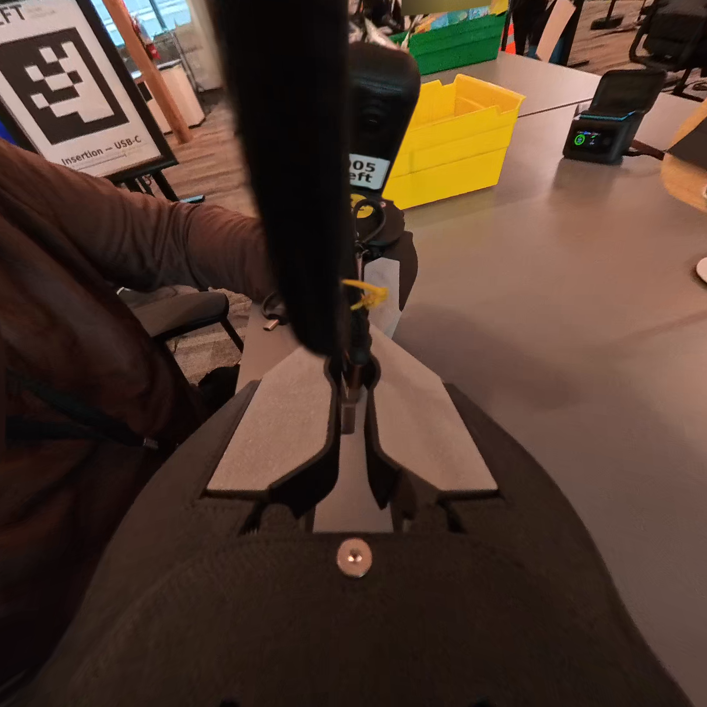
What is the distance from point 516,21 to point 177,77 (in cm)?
447.9

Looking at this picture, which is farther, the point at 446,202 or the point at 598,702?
the point at 446,202

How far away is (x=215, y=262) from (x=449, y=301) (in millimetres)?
285

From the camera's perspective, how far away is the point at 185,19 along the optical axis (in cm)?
460.5

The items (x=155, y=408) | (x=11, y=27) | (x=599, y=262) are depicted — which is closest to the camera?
(x=599, y=262)

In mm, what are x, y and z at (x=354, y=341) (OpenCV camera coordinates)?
(0, -4, 103)

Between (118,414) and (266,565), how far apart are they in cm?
35.7

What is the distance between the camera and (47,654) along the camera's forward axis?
0.788 ft

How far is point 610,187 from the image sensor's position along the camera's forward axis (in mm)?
394

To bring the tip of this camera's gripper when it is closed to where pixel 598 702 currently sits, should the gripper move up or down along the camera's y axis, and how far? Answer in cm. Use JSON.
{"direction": "down", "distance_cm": 5.8}

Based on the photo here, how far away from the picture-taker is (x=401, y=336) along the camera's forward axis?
0.297 m

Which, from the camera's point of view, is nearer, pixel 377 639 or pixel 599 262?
pixel 377 639

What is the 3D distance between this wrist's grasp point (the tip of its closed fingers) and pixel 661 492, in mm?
215

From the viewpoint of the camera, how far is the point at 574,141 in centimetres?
44.2

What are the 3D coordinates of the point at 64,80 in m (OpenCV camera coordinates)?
(-0.545, -0.515, 0.559)

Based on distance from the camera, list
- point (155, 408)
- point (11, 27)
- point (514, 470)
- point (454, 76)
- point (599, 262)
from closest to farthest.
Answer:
point (514, 470), point (599, 262), point (155, 408), point (11, 27), point (454, 76)

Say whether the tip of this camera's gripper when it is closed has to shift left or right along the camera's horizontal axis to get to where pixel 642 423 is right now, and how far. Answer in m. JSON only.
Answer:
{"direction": "right", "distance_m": 0.202}

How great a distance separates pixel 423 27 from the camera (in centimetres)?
92.4

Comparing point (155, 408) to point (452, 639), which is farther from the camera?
point (155, 408)

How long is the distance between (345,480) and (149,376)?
0.285m

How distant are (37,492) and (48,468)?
19 mm

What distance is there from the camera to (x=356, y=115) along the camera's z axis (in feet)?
0.544

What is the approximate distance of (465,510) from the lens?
0.198 feet

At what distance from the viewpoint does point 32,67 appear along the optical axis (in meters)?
0.540

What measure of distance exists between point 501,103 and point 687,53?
7.635 ft

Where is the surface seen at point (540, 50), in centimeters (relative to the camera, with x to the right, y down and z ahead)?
(190.4, -308.7, 302.7)

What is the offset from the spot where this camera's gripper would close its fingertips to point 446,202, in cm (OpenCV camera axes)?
(14.0, -21.3, 29.4)
